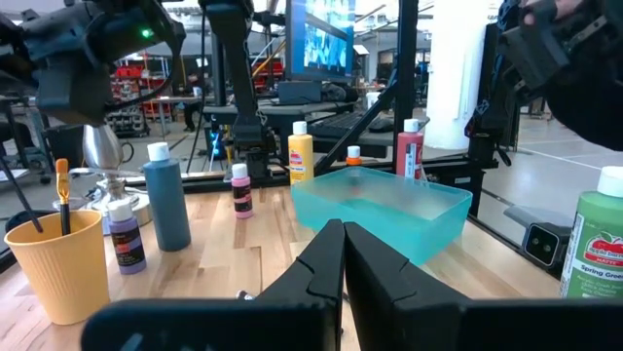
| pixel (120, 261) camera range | 43.4 cm |
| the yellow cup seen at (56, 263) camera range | 32.0 cm |
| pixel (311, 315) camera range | 3.5 cm |
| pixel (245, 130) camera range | 71.2 cm |
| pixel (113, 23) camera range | 31.6 cm |
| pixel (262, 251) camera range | 50.0 cm |
